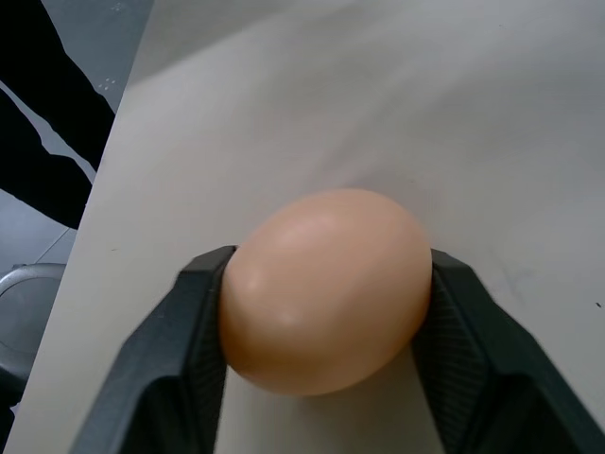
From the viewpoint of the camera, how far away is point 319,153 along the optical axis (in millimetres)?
126

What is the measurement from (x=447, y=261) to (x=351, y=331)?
0.101 ft

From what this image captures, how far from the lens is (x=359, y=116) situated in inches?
5.14

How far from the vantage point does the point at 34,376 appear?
10.5 cm

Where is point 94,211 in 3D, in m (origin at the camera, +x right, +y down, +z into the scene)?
(-0.076, -0.006, 0.138)

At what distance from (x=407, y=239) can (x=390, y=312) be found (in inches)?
0.60

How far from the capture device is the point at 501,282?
87 millimetres

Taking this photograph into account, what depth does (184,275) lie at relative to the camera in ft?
0.26

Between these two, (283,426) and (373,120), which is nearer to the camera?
(283,426)

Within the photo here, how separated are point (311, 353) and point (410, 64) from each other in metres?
0.12

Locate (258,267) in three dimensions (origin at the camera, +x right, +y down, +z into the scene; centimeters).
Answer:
(-0.8, 0.8, 7.4)

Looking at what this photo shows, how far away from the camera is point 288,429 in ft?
0.26

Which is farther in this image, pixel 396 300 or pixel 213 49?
pixel 213 49

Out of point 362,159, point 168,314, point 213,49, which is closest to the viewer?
point 168,314

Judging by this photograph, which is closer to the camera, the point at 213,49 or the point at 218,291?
the point at 218,291

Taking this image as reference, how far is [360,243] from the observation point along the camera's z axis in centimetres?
7.2

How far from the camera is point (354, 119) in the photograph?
5.14 inches

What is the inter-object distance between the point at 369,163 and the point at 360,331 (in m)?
0.07

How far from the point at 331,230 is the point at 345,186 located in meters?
0.04

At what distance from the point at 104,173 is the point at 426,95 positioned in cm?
12.7

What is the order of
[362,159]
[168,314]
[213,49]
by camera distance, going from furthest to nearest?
[213,49] → [362,159] → [168,314]

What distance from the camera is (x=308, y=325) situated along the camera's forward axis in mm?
67

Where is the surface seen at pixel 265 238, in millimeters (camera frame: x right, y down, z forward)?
(-7, 2, 79)
